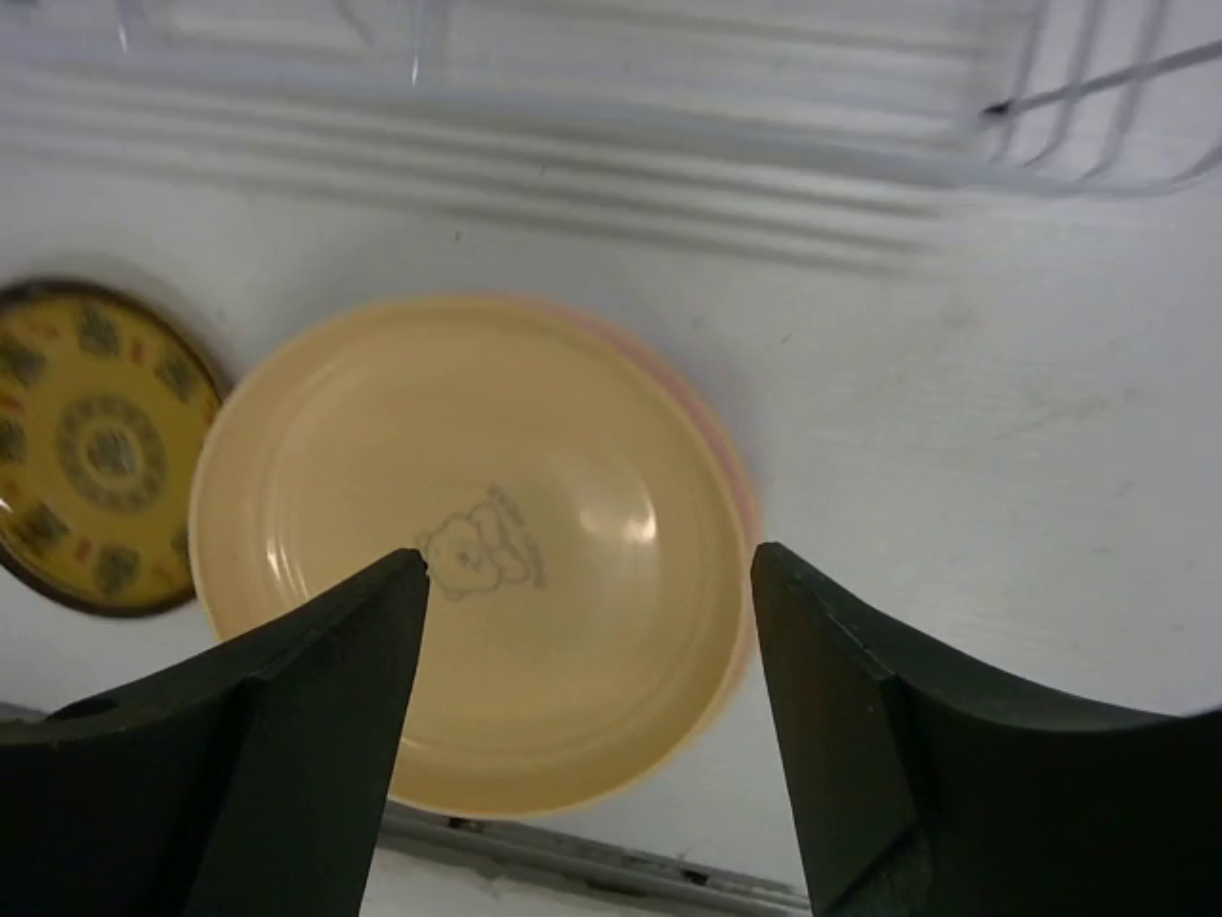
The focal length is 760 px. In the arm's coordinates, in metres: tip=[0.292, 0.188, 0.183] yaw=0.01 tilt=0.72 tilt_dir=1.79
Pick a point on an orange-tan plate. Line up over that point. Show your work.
Orange-tan plate: at (107, 396)
Spot straight below the gripper: (659, 464)
Offset right in the picture ≈ -0.243 m
Offset up in the picture ≈ 0.020 m
Picture right, in the arm's axes = (cos(yaw), sin(yaw)) = (cos(0.01), sin(0.01)) = (1.000, 0.010)
Picture up, in the arm's axes = (-sin(yaw), cos(yaw)) = (-0.010, 1.000)
Move = offset right × picture right + offset up × picture up = -0.243 × (1.000, 0.010) + 0.020 × (-0.010, 1.000) = (-0.243, 0.018) m
New position = tip + move = (0.292, 0.188) + (-0.243, 0.018) = (0.049, 0.206) m
Length of the move = √((-0.243)² + 0.018²) = 0.244 m
Already lined up (within 0.02 m)? 0.244 ≥ 0.02, so no
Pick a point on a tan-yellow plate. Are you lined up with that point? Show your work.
Tan-yellow plate: at (489, 434)
Spot straight below the gripper: (659, 464)
Offset right in the picture ≈ -0.061 m
Offset up in the picture ≈ 0.010 m
Picture right, in the arm's axes = (cos(yaw), sin(yaw)) = (cos(0.01), sin(0.01)) = (1.000, 0.010)
Picture up, in the arm's axes = (-sin(yaw), cos(yaw)) = (-0.010, 1.000)
Move = offset right × picture right + offset up × picture up = -0.061 × (1.000, 0.010) + 0.010 × (-0.010, 1.000) = (-0.061, 0.009) m
New position = tip + move = (0.292, 0.188) + (-0.061, 0.009) = (0.231, 0.197) m
Length of the move = √((-0.061)² + 0.009²) = 0.062 m
Lined up (within 0.02 m)? 0.062 ≥ 0.02, so no
